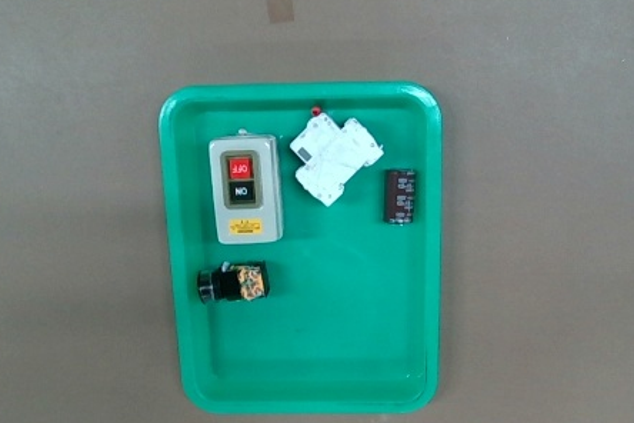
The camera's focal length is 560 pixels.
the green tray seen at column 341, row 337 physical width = 26.0 cm
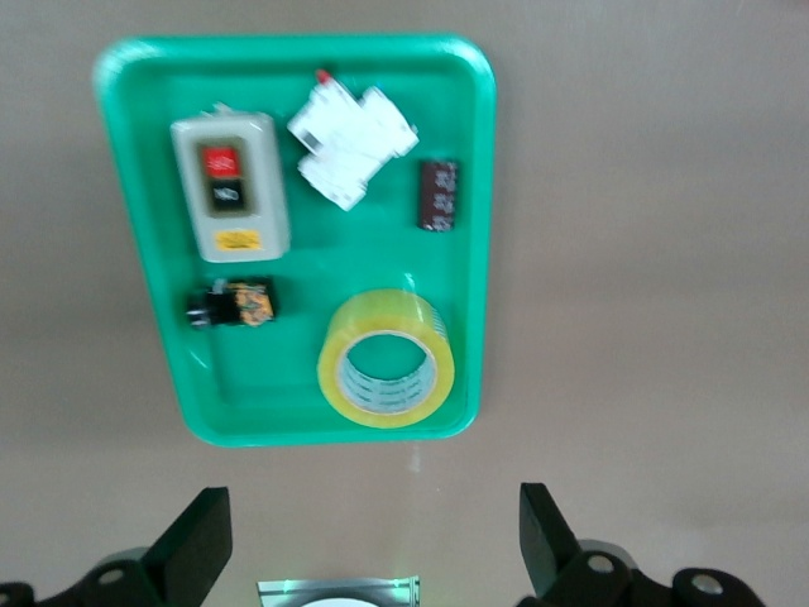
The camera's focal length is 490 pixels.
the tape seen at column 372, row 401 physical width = 10.8 cm
